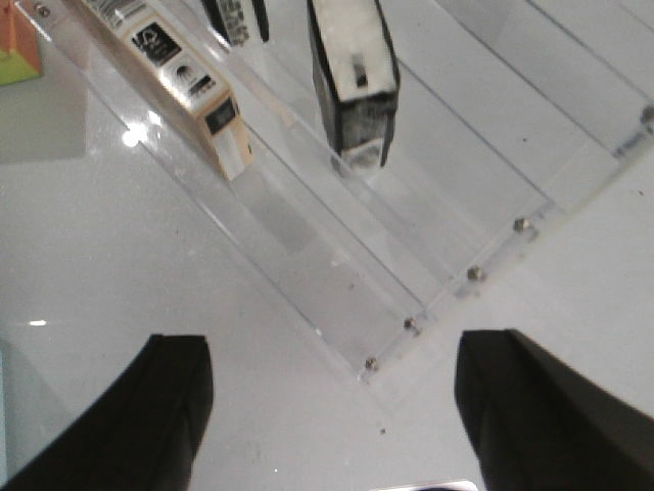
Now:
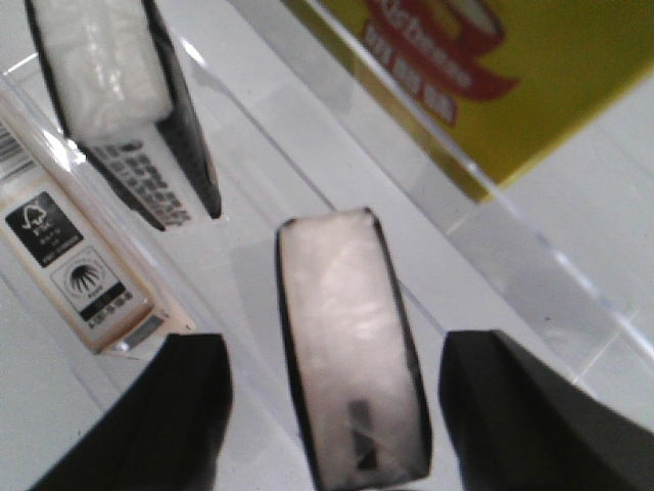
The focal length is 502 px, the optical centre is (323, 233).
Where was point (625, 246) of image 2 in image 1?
[591, 86]
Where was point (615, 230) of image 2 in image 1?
[582, 74]
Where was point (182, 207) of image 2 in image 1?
[244, 20]
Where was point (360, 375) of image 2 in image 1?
[357, 43]
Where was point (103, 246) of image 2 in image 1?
[195, 55]
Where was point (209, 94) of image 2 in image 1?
out of view
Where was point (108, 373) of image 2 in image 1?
[194, 191]
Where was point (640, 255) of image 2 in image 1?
[603, 92]
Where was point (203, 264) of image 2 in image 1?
[256, 114]
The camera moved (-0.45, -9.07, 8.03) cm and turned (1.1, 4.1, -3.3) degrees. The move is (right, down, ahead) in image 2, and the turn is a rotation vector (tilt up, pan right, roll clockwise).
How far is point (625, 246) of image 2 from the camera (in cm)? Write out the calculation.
Same point in image 1: (591, 86)
Lens distortion: small
Corrected for the turn = (591, 86) rotated by (-1.1, -4.1, 3.3) degrees = (553, 115)
Shift in y = 115 - 246 = -131 px
Pixels from centre = 115 - 233 = -118 px
Depth = (focal length × move down - pixels from centre × move ahead) / shift = (502 × (-9.07) - (-118) × 8.03) / (-131) = (-4553.14 - (-947.54)) / (-131) = -3605.6 / (-131) = 27.5 cm
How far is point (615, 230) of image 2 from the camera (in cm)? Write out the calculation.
Same point in image 1: (582, 74)
Lens distortion: small
Corrected for the turn = (582, 74) rotated by (-1.1, -4.1, 3.3) degrees = (545, 103)
Shift in y = 103 - 230 = -127 px
Pixels from centre = 103 - 233 = -130 px
Depth = (focal length × move down - pixels from centre × move ahead) / shift = (502 × (-9.07) - (-130) × 8.03) / (-127) = (-4553.14 - (-1043.9)) / (-127) = -3509.24 / (-127) = 27.6 cm
